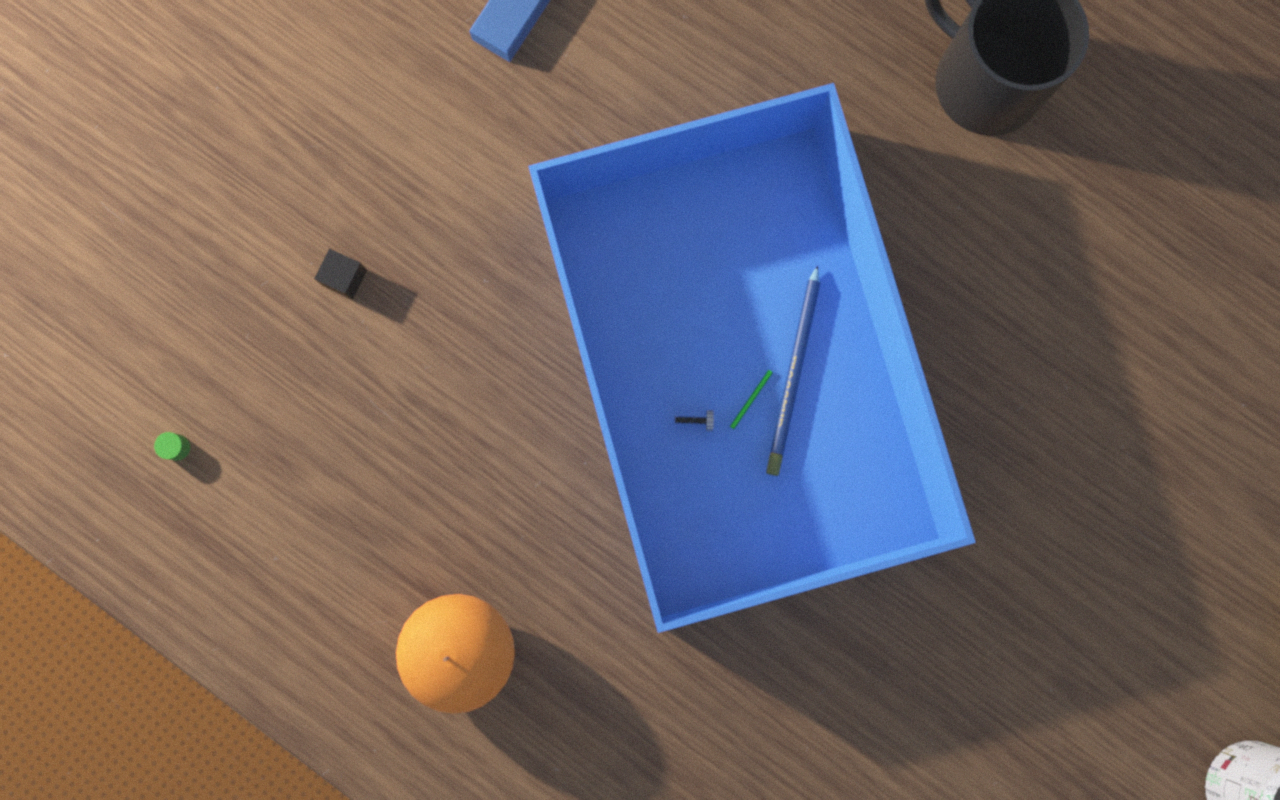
Prompt: distance camera the pen located at (793,374)
a. 40.8 cm
b. 83.9 cm
c. 58.5 cm
Response: b

Prompt: please estimate depth for pixel (958,503)
a. 137.8 cm
b. 76.6 cm
Response: b

Prompt: Distance of the cap located at (172,446) relative to the pen located at (793,374)?
a. 41.3 cm
b. 82.8 cm
Response: a

Prompt: Need depth of the cap located at (172,446) from the camera.
a. 137.8 cm
b. 82.9 cm
Response: b

